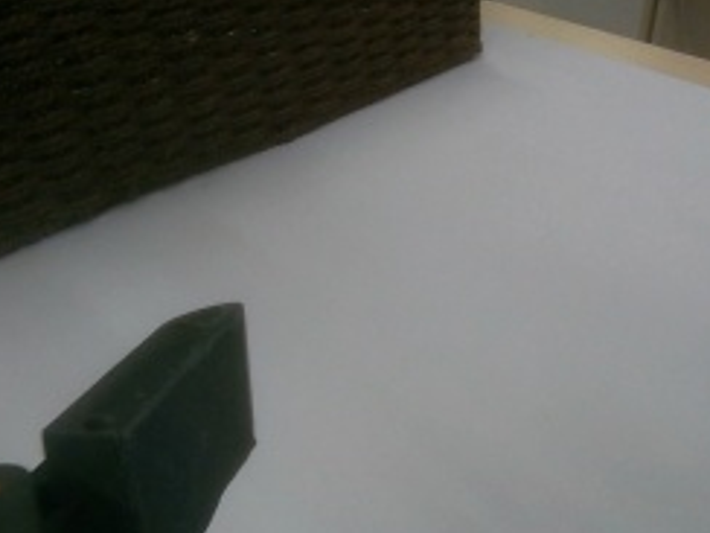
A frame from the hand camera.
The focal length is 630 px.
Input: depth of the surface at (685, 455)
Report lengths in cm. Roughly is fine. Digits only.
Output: 20
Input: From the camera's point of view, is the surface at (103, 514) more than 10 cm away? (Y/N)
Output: N.
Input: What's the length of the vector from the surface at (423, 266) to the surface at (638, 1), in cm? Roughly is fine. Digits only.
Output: 232
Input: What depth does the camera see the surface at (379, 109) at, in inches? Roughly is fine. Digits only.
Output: 17
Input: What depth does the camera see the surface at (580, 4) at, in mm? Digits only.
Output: 2247
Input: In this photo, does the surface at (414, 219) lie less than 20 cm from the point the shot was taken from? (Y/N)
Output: N.
